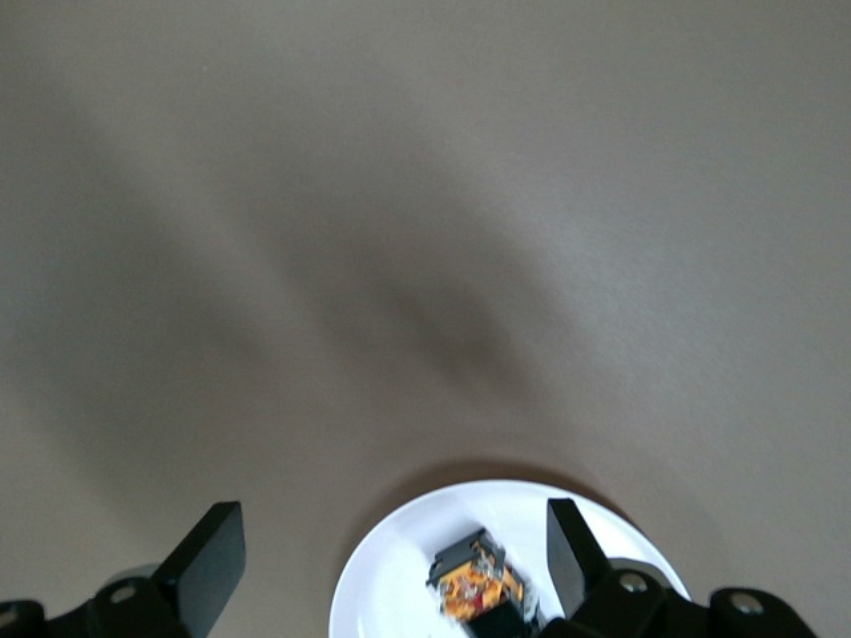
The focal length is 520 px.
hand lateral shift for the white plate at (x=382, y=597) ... Left 0.013 meters
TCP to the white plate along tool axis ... 0.101 meters
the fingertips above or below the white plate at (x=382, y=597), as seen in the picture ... Above
